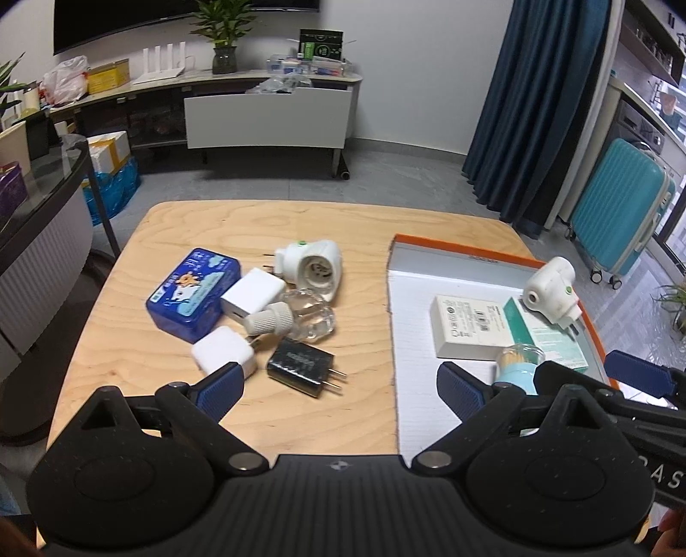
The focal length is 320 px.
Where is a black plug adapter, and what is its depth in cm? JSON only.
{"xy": [301, 366], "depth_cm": 23.8}
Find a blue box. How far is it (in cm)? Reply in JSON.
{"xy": [184, 306], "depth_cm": 24.8}
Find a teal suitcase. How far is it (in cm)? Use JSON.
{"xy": [603, 231], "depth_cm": 103.1}
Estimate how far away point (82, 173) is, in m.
0.397
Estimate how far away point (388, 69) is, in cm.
125.3
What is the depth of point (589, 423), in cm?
6.7
